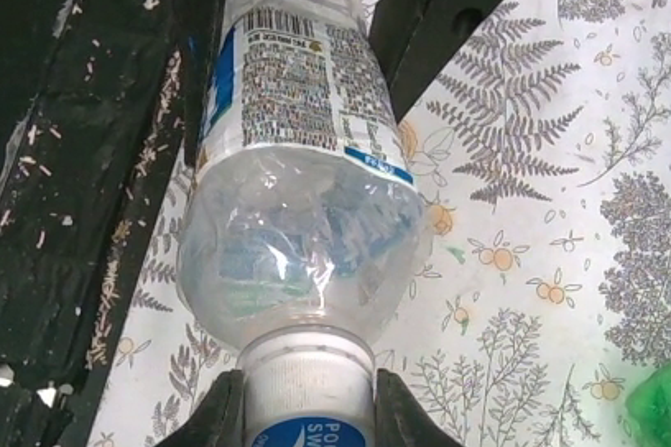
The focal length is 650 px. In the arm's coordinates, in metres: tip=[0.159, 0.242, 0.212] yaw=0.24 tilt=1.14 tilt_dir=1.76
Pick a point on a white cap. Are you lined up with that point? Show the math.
White cap: at (310, 375)
Going straight down, the gripper lands at: (317, 387)
Error right in the picture ≈ -0.003 m
Error up in the picture ≈ 0.001 m
Picture right, in the arm's axes = (cos(yaw), sin(yaw)) = (cos(0.24), sin(0.24)) = (0.971, 0.238)
Picture up, in the arm's axes = (-sin(yaw), cos(yaw)) = (-0.238, 0.971)
Move = error right * picture right + error up * picture up = -0.003 * (0.971, 0.238) + 0.001 * (-0.238, 0.971) = (-0.003, 0.000) m
Goal = tip + move = (0.159, 0.242) + (-0.003, 0.000) = (0.156, 0.242) m
Length of the move = sqrt((-0.003)^2 + 0.000^2) = 0.003 m
Lined up (within 0.02 m)? 0.003 < 0.02, so yes
